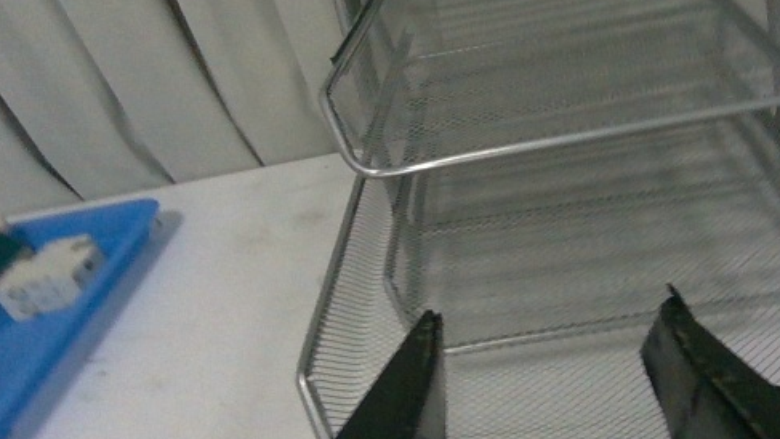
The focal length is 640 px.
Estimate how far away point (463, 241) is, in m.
0.510
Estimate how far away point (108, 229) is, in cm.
62.8
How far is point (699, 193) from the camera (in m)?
0.495
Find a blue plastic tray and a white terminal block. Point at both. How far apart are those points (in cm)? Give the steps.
Blue plastic tray: pixel (4, 343), depth: about 53.9 cm
White terminal block: pixel (45, 281), depth: about 54.0 cm
Offset across the image: about 6.4 cm
Depth offset = 54.0 - 53.9 = 0.1 cm
Straight-line distance = sqrt(offset across the image^2 + depth offset^2) = sqrt(6.4^2 + 0.1^2) = 6.4 cm
